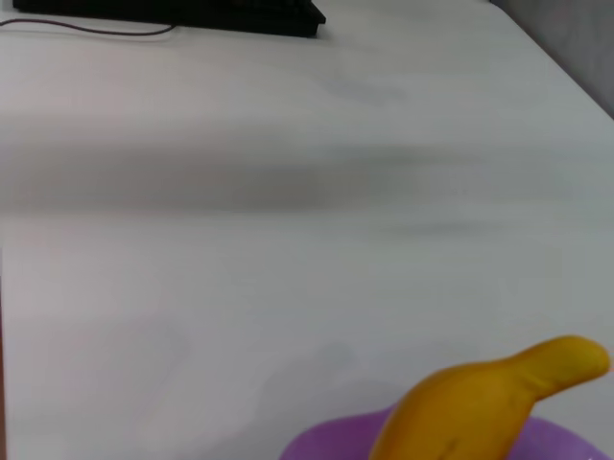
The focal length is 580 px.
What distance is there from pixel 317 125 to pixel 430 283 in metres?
0.170

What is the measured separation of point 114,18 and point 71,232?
265 millimetres

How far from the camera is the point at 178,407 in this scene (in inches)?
11.35

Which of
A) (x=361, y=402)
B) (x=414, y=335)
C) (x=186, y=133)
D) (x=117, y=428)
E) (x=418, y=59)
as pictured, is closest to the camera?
(x=117, y=428)

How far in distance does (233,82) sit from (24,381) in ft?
0.978

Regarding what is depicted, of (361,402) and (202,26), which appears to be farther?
(202,26)

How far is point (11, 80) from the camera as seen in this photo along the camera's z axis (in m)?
0.428

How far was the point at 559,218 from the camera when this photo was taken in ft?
1.531

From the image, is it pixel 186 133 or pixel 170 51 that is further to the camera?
pixel 170 51

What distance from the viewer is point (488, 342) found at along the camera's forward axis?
0.361m

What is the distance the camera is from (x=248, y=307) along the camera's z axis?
1.108ft

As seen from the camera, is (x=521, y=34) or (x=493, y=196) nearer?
(x=493, y=196)

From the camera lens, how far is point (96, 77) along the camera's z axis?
1.485ft

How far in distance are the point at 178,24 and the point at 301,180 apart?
0.226 metres

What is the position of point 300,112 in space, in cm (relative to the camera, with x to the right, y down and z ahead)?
(-1.1, -9.9, 48.3)

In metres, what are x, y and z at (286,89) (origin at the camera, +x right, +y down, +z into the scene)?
(-0.023, -0.123, 0.502)

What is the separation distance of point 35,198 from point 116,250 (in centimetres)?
6.2

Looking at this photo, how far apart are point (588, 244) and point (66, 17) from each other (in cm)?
47.2

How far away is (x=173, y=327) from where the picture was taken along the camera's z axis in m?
0.317

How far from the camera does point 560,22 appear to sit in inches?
27.00

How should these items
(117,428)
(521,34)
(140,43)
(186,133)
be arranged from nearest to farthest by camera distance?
(117,428) → (186,133) → (140,43) → (521,34)

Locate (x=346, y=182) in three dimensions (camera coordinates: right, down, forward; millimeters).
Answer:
(25, -37, 435)

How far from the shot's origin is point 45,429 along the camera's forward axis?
0.266m
